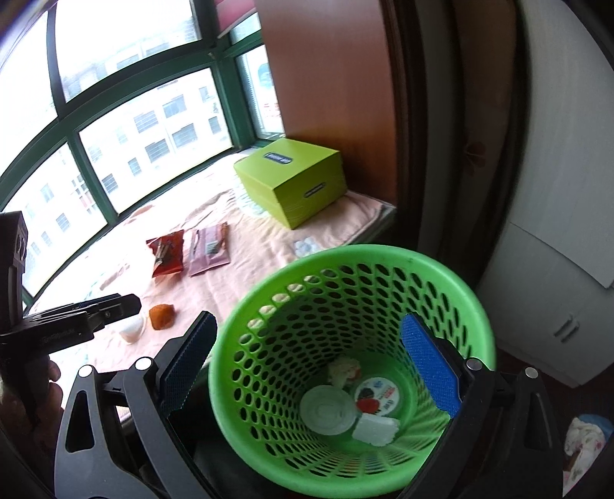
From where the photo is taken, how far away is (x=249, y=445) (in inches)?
5.27

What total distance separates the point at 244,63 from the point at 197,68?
0.186 meters

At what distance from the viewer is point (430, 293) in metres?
0.242

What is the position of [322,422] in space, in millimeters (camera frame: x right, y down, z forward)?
(21, 271, 294)

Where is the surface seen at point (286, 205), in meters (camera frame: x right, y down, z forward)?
(-0.035, -0.069, 0.375)

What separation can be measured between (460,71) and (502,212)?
38.3cm

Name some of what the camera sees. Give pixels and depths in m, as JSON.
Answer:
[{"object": "green box", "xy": [296, 180], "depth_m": 0.363}, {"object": "green basket", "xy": [476, 307], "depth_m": 0.176}, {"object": "white lid", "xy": [326, 411], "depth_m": 0.307}]

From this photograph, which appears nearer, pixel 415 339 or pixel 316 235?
pixel 415 339

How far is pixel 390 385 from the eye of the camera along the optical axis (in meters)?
0.333

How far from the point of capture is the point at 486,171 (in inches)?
18.36

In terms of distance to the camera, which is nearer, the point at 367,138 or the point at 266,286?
the point at 266,286

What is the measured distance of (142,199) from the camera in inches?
28.71

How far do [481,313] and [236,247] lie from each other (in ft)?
1.221

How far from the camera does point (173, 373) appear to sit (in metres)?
0.064

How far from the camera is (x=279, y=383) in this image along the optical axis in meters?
0.297

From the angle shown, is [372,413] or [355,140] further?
[355,140]

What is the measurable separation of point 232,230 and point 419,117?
39.5cm

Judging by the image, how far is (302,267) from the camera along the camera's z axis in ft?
0.957
